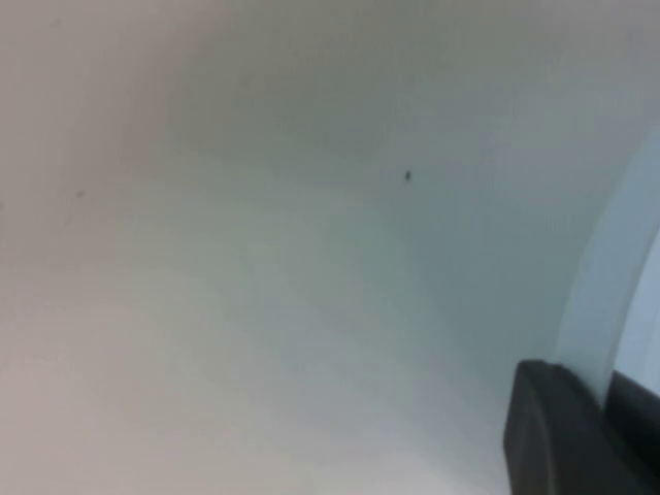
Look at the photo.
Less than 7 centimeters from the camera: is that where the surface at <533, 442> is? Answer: Nope.
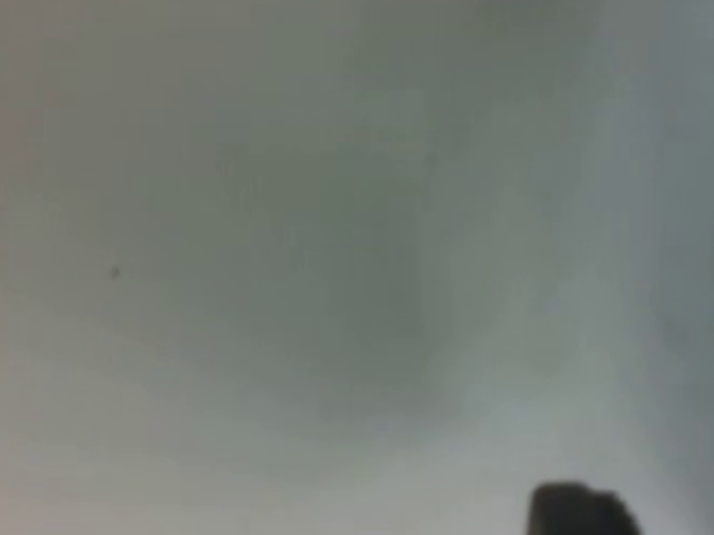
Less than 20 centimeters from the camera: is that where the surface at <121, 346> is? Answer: Yep.
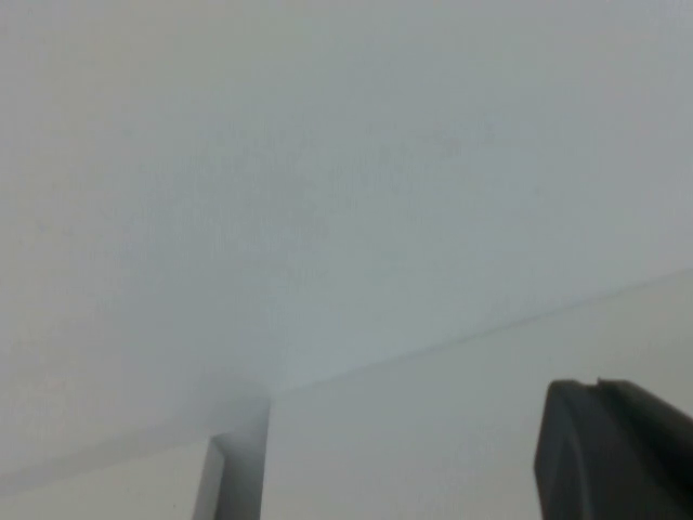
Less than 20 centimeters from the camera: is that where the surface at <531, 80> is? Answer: Nope.
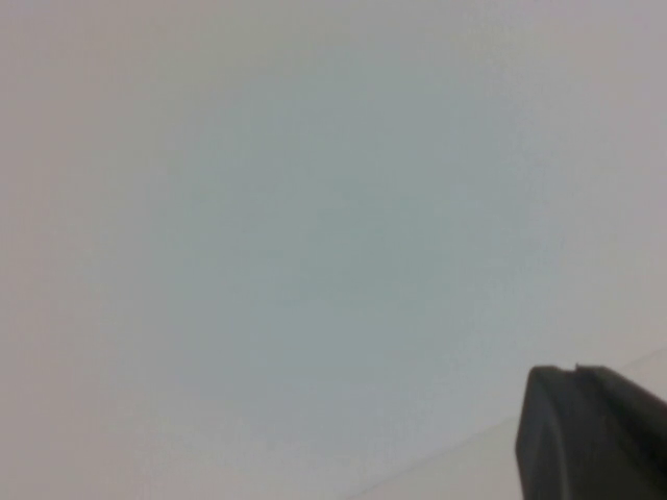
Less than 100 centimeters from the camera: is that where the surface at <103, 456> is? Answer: Yep.
